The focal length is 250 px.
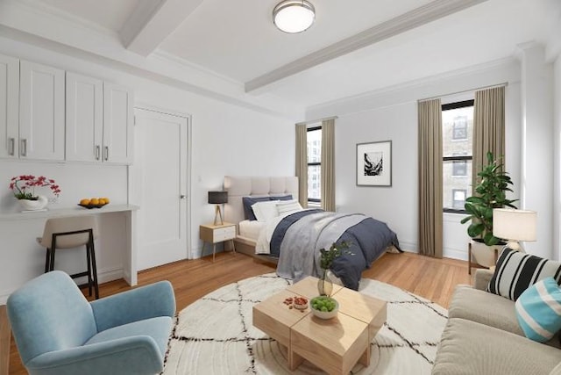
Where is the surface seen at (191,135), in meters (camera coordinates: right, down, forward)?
(-1.41, -0.82, 3.99)

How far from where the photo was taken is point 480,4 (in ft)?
6.97

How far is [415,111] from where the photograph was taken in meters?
4.30

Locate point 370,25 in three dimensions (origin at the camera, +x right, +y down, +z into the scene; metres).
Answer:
(0.94, -1.70, 2.65)

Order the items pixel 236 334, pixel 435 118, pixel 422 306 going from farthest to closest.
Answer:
pixel 435 118 → pixel 422 306 → pixel 236 334

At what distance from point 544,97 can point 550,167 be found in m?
0.80

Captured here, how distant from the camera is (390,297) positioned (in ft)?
8.93

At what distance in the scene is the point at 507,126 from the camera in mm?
3480

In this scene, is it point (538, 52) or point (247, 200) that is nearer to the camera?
point (538, 52)

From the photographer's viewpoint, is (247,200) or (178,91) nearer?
(178,91)

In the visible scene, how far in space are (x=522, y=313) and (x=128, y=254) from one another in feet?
12.1

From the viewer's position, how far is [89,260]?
269 centimetres

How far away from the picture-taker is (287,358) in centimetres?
178

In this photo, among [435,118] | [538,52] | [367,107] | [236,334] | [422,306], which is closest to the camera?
[236,334]

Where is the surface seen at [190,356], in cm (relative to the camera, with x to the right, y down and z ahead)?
(-66, 124, 184)

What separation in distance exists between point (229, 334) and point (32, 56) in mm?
3413

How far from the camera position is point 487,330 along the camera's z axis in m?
1.44

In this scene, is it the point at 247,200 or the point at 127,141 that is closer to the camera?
the point at 127,141

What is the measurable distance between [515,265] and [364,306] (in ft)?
3.64

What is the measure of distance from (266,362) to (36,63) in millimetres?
3481

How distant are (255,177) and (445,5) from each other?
140 inches

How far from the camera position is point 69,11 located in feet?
8.19

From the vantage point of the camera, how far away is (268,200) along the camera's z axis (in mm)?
4742
